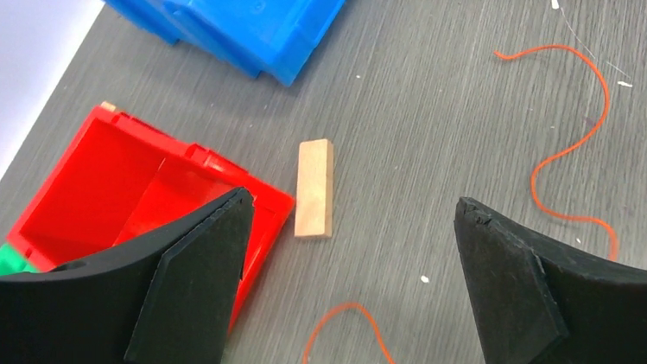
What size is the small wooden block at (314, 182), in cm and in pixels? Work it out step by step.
Actual size ≈ 7.4 cm
Edges: (313, 236), (315, 140)
Size in the image = √((315 - 313)² + (236 - 140)²) = 96 px
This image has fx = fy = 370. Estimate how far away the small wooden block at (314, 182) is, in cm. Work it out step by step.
Distance = focal length · actual size / size in the image = 370 · 7.4 / 96 = 28.5 cm
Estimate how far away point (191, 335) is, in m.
0.094
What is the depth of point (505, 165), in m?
0.255
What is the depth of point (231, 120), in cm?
35.1
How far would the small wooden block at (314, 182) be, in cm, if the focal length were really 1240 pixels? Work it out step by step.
Distance = focal length · actual size / size in the image = 1240 · 7.4 / 96 = 95.6 cm
